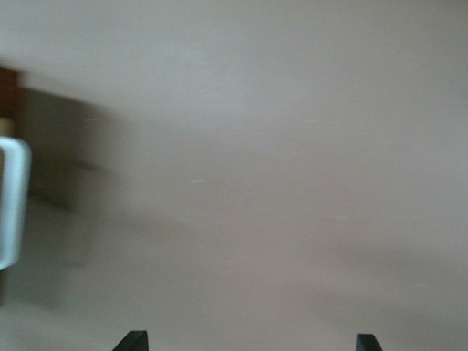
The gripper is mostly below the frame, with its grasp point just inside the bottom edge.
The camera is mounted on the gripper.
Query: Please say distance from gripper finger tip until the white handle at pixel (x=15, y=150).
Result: roughly 16.0 inches
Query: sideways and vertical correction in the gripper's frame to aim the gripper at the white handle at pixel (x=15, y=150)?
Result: 11.6 inches left, then 4.1 inches up
